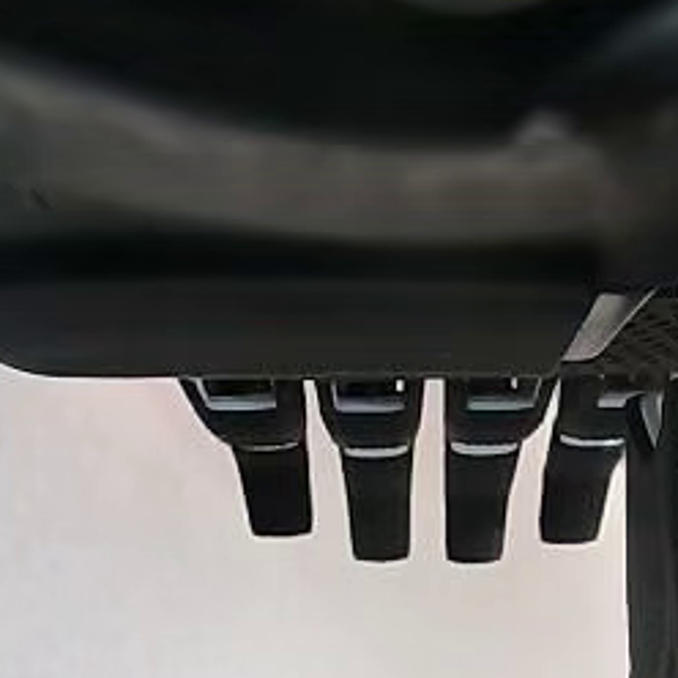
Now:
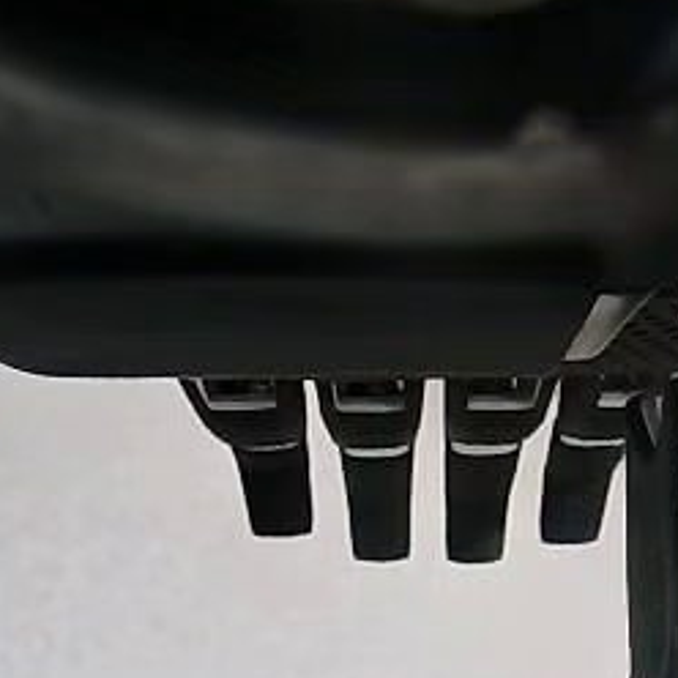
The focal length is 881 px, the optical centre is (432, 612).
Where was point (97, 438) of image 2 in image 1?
out of view
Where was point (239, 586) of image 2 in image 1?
[18, 607]
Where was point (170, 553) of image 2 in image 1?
out of view
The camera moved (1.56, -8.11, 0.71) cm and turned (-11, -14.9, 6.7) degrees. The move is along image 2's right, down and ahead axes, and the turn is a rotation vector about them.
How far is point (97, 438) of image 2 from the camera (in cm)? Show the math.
Match in image 1: out of view, so can't triangulate
Depth by eye ≈ 61.0 cm
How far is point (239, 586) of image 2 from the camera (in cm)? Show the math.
Match in image 1: (18, 607)
Lens distortion: small
With the camera's turn undone = (18, 607) rotated by (11, 14.9, -6.7) degrees = (261, 475)
Disparity in y = 475 - 586 = -111 px
Pixels from centre = 475 - 612 = -137 px
Depth = (focal length × move down - pixels from centre × move ahead) / disparity = (881 × (-8.11) - (-137) × 0.71) / (-111) = (-7144.91 - (-97.27)) / (-111) = -7047.64 / (-111) = 63.5 cm
